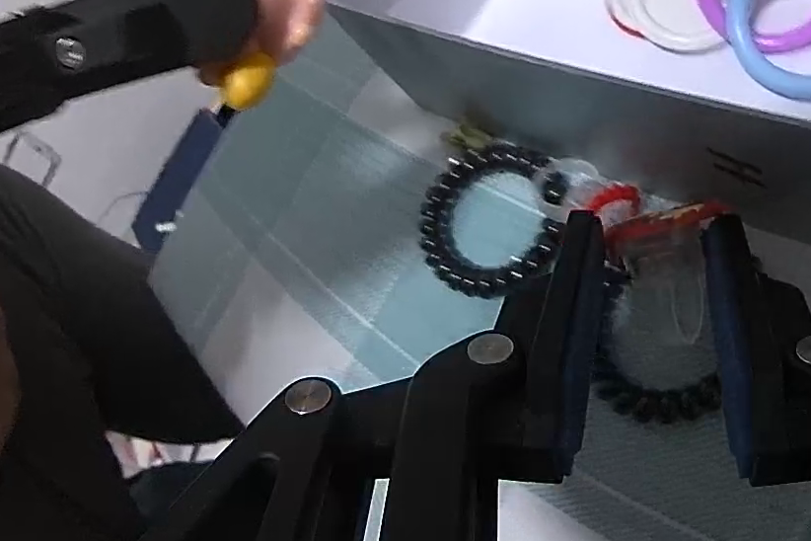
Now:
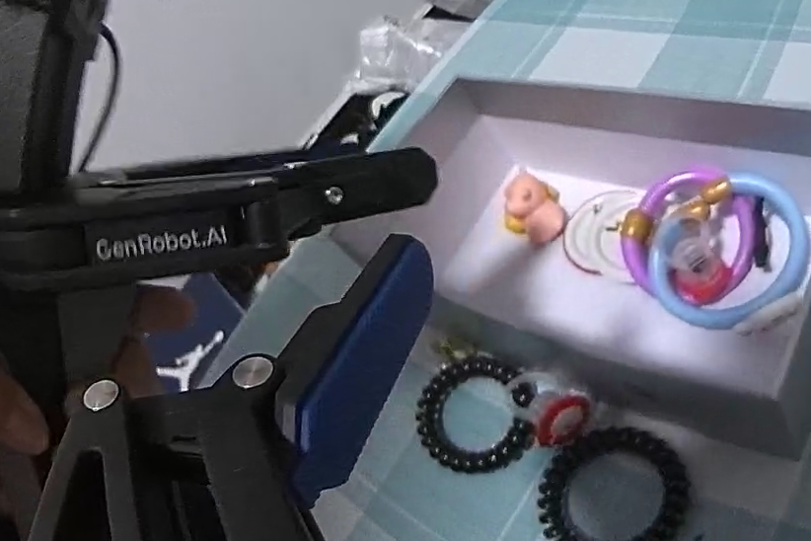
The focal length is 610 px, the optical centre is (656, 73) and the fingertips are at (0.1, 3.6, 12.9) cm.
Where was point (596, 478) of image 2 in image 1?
[650, 300]
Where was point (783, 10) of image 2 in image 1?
out of view
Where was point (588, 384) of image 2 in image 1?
[642, 167]
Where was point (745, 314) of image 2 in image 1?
out of view
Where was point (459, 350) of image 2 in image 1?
[473, 140]
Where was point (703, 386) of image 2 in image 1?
out of view
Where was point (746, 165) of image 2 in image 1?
out of view
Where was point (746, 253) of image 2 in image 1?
out of view
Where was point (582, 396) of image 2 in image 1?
[632, 187]
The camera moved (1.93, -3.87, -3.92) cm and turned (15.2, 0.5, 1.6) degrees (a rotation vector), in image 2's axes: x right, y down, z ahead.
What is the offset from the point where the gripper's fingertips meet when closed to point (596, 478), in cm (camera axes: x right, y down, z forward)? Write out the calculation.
In image 1: (650, 300)
Lens distortion: too large to triangulate
Depth ≈ 17.0 cm
Right of the camera ≈ -2.0 cm
Down from the camera ≈ 13.5 cm
Offset = (right, down, depth) - fingertips = (-2.0, 13.5, 17.0) - (0.1, 3.6, 12.9) = (-2.1, 9.9, 4.1) cm
Is that point where the fingertips would close? no
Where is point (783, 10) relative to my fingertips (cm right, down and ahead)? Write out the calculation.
In image 1: out of view, so can't triangulate
Depth ≈ 33.3 cm
Right of the camera ≈ 7.1 cm
Down from the camera ≈ -3.5 cm
Offset = (right, down, depth) - fingertips = (7.1, -3.5, 33.3) - (0.1, 3.6, 12.9) = (7.0, -7.1, 20.4) cm
Is that point where the fingertips would close? no
